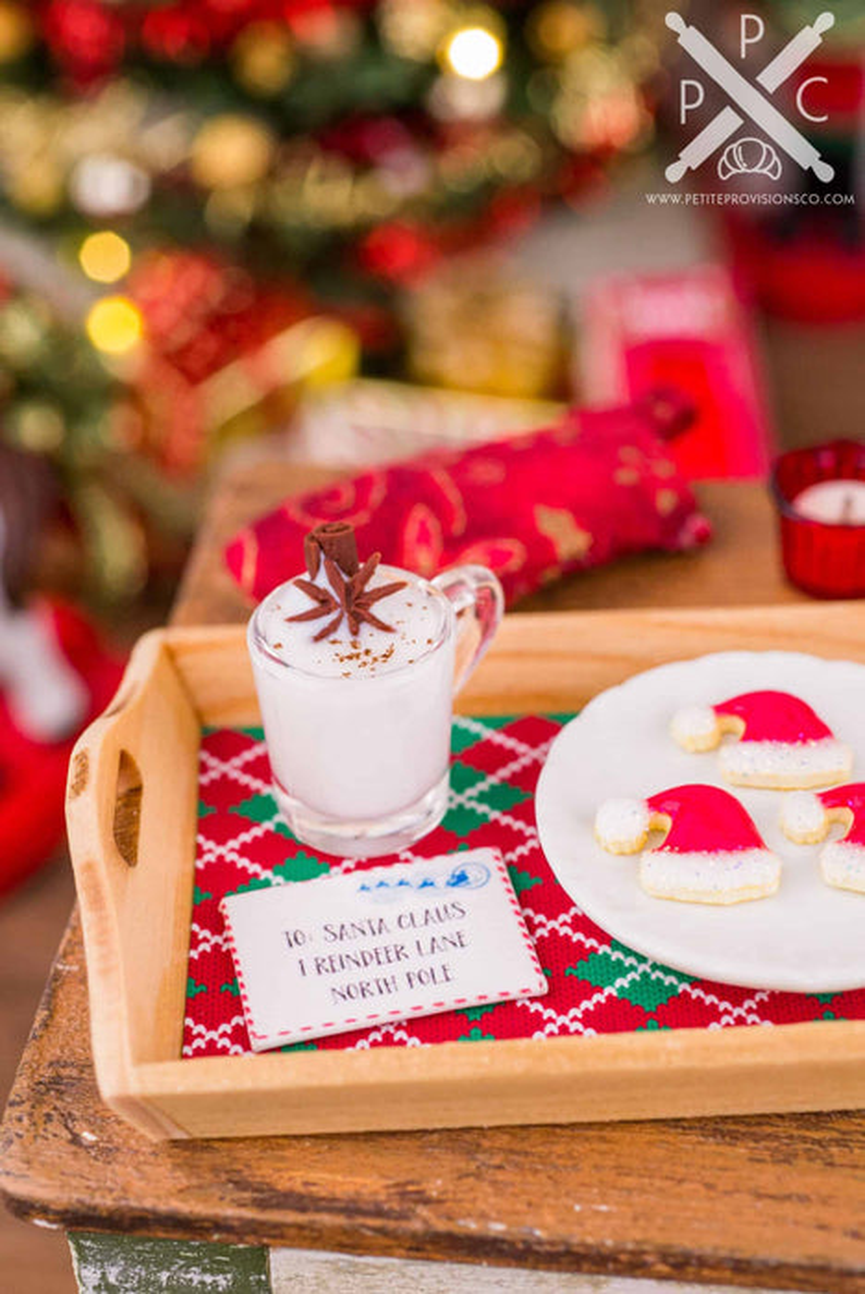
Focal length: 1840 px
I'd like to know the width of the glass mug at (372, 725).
31 millimeters
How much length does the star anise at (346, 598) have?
15 millimeters
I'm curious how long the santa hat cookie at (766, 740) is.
23 millimeters
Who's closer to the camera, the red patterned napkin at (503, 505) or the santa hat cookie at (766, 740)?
The santa hat cookie
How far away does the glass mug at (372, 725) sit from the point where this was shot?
226 millimeters
